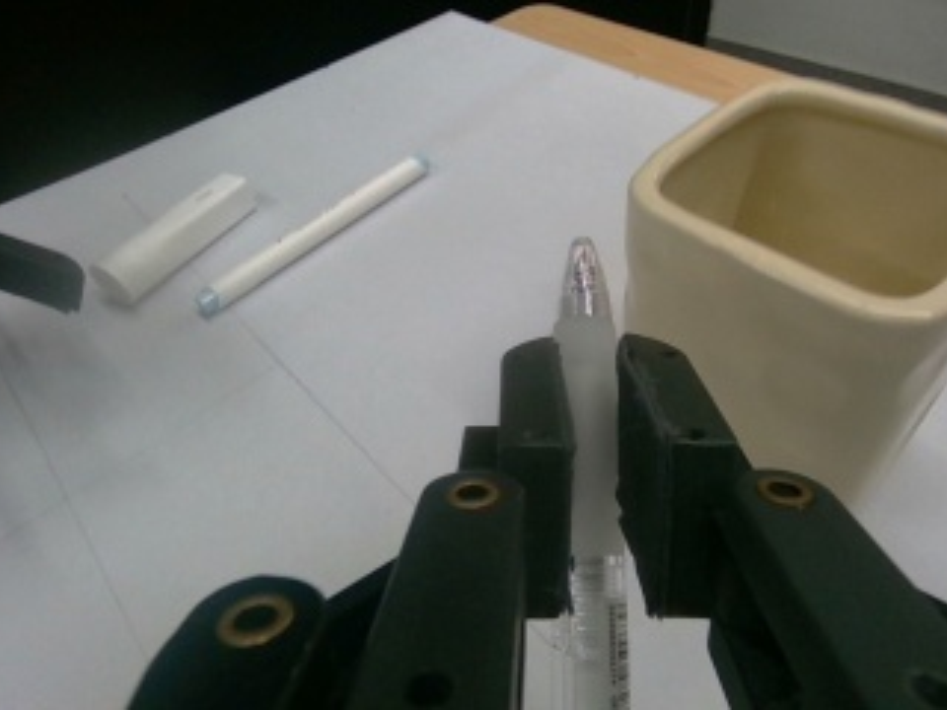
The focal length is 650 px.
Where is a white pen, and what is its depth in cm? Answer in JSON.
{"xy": [312, 232], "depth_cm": 32.5}
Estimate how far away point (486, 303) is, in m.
0.293
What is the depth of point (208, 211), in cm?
33.2
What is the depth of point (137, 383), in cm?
27.8
